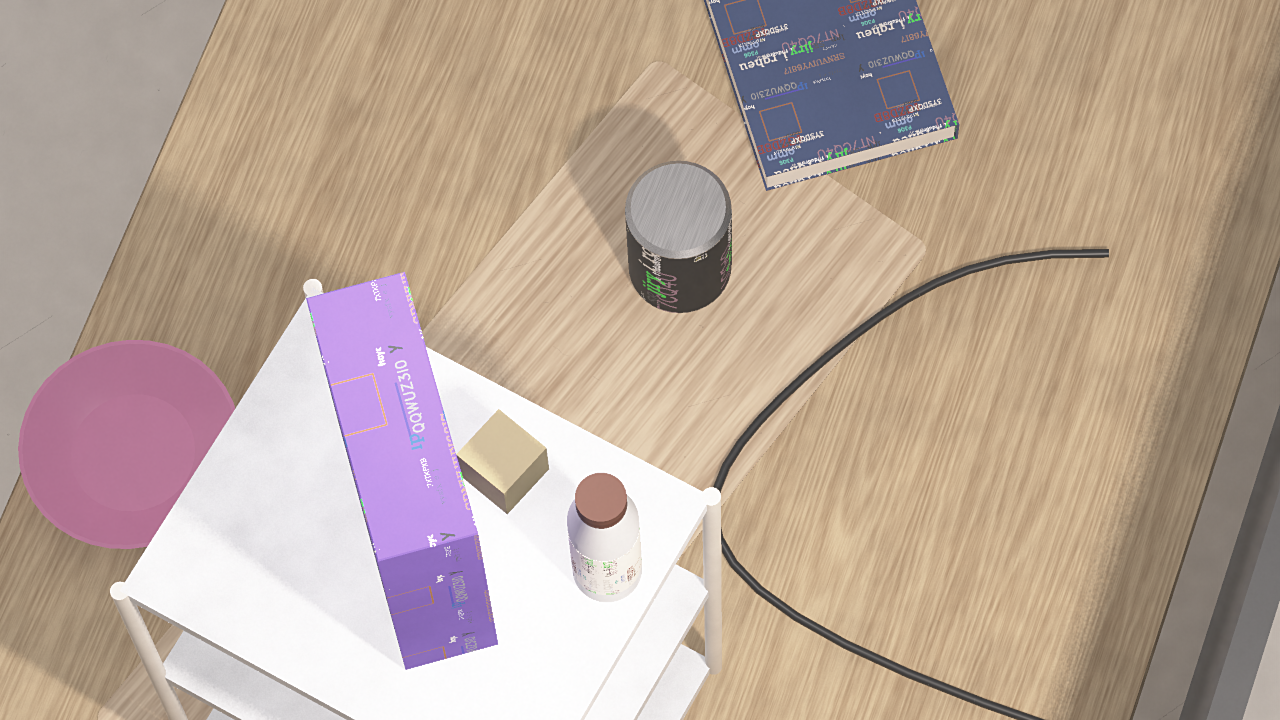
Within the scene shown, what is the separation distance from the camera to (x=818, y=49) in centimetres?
294.4

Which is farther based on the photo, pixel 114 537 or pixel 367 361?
pixel 114 537

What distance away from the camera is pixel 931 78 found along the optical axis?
9.626 feet

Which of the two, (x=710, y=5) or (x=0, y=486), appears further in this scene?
(x=0, y=486)

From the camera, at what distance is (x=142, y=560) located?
2464 millimetres

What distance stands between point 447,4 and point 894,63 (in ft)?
1.098

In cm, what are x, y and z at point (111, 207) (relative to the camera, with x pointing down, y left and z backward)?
(-14.3, 49.7, -381.1)

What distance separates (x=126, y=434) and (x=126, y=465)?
2.3 centimetres

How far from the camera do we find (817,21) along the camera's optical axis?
9.686 feet

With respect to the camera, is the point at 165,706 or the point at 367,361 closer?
the point at 367,361

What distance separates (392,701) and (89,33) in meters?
1.584

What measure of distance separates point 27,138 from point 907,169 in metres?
1.190

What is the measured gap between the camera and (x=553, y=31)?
298.4 centimetres

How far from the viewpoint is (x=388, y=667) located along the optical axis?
2.436 metres

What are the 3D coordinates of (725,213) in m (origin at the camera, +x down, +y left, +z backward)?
(-0.101, -0.059, -2.808)

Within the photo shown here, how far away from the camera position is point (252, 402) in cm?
249.9

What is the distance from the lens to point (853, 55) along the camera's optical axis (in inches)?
115.82

